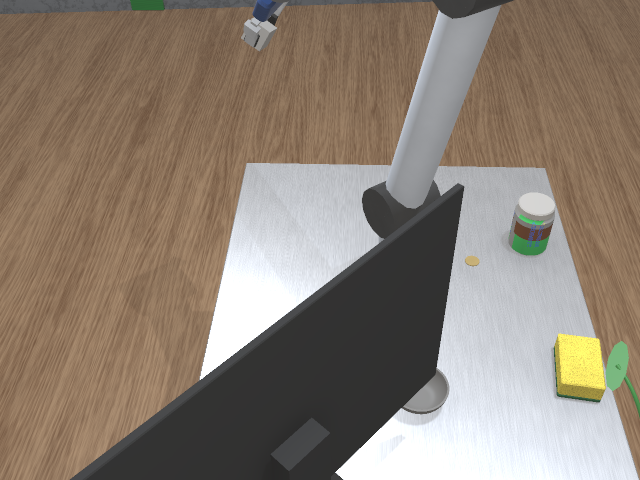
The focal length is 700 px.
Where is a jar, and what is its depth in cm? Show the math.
Pixel: (532, 224)
Edges: (524, 254), (539, 193)
Size in the image = sqrt((539 - 524)^2 + (254 - 193)^2) = 63 px
Real size ≈ 11.0 cm
Depth = focal length * real size / size in the image = 700 * 11.0 / 63 = 122.2 cm
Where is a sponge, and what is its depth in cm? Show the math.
Pixel: (579, 368)
Edges: (580, 336), (580, 399)
Size in the image = 399 - 336 = 63 px
Real size ≈ 9.7 cm
Depth = focal length * real size / size in the image = 700 * 9.7 / 63 = 107.8 cm
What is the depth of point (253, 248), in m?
1.270
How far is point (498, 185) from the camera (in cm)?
139.1
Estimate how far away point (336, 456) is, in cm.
78.3
